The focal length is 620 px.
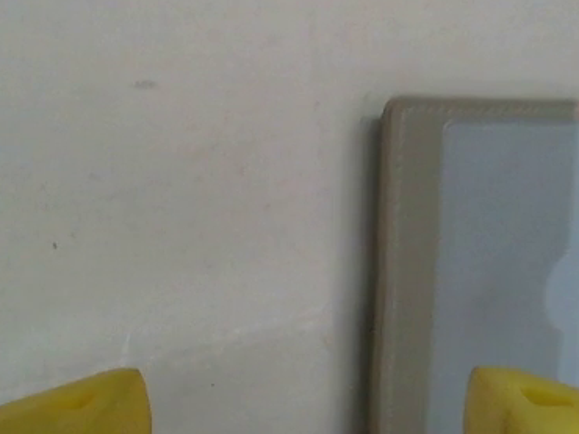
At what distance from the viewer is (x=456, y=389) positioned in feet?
0.540

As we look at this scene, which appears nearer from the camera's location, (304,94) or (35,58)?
(35,58)

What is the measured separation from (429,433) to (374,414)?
0.019m

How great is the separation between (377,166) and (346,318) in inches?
1.53

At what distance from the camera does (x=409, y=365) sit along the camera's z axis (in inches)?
6.16

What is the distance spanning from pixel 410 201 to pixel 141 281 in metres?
0.065

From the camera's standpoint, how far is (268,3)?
0.134 m

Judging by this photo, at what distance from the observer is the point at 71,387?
0.283 ft

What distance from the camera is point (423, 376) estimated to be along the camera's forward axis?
15.9 cm

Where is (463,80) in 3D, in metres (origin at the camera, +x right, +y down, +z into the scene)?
(0.045, -0.035, 0.155)

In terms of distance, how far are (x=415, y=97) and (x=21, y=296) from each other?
0.326ft

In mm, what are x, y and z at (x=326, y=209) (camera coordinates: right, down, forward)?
(9, -2, 149)

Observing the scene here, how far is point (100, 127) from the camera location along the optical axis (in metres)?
0.128

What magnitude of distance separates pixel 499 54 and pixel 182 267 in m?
0.097

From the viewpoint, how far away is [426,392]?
0.527ft

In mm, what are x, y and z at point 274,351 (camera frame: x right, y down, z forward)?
(-4, 32, 152)

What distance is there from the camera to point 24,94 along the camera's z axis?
122 millimetres

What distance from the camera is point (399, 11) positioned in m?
0.145

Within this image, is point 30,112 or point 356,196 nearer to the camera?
point 30,112

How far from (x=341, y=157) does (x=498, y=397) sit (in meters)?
0.077
